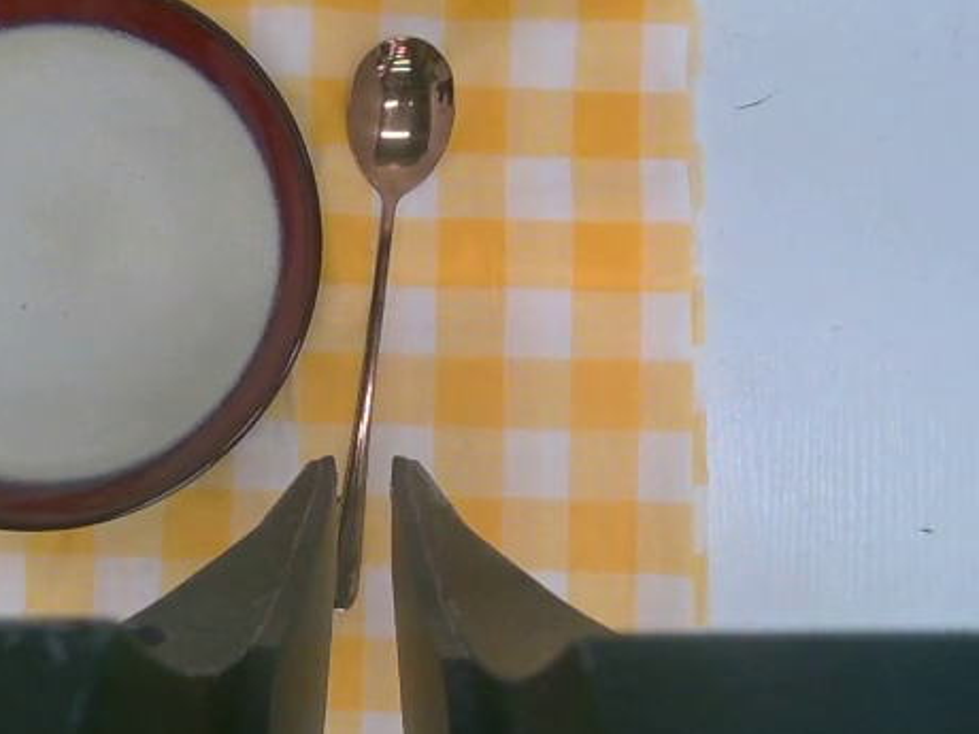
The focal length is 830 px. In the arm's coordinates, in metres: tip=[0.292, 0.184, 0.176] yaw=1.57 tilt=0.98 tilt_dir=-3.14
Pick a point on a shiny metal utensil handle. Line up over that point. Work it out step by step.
Shiny metal utensil handle: at (354, 486)
Where the gripper would land: (372, 468)
Gap right in the picture ~ -0.007 m
Gap up in the picture ~ -0.006 m
Picture right, in the arm's axes = (cos(yaw), sin(yaw)) = (cos(1.57), sin(1.57)) = (0.001, 1.000)
Picture up, in the arm's axes = (-sin(yaw), cos(yaw)) = (-1.000, 0.001)
Move = gap right * picture right + gap up * picture up = -0.007 * (0.001, 1.000) + (-0.006) * (-1.000, 0.001) = (0.006, -0.007) m
Goal = tip + move = (0.292, 0.184) + (0.006, -0.007) = (0.298, 0.177) m
Length of the move = sqrt(0.006**2 + (-0.007)**2) = 0.009 m
Lined up already (within 0.02 m)? 0.009 < 0.02, so yes
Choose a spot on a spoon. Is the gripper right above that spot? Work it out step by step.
Spoon: at (401, 105)
Where the gripper would land: (372, 468)
Gap right in the picture ~ 0.011 m
Gap up in the picture ~ 0.128 m
Picture right, in the arm's axes = (cos(yaw), sin(yaw)) = (cos(1.57), sin(1.57)) = (0.001, 1.000)
Picture up, in the arm's axes = (-sin(yaw), cos(yaw)) = (-1.000, 0.001)
Move = gap right * picture right + gap up * picture up = 0.011 * (0.001, 1.000) + 0.128 * (-1.000, 0.001) = (-0.128, 0.011) m
Goal = tip + move = (0.292, 0.184) + (-0.128, 0.011) = (0.164, 0.195) m
Length of the move = sqrt((-0.128)**2 + 0.011**2) = 0.128 m
Lined up (within 0.02 m)? 0.128 >= 0.02, so no
